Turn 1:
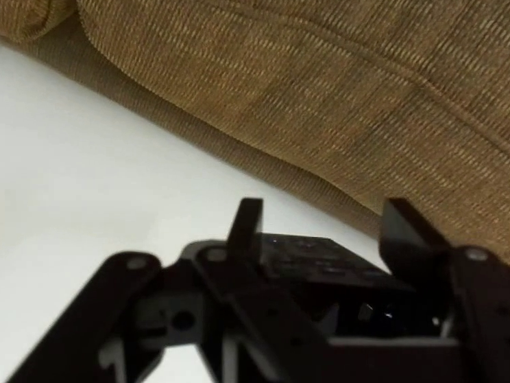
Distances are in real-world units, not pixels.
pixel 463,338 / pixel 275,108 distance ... 311 mm
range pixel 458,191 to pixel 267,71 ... 168 mm
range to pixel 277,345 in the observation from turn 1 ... 88 mm
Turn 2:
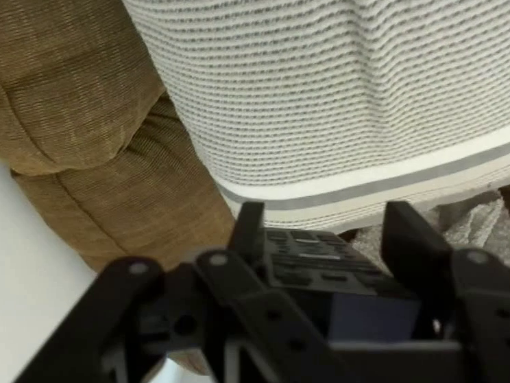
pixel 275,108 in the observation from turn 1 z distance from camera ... 393 mm
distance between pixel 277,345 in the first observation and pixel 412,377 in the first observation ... 24 mm
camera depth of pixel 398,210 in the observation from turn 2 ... 165 mm
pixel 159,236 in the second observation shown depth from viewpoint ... 720 mm
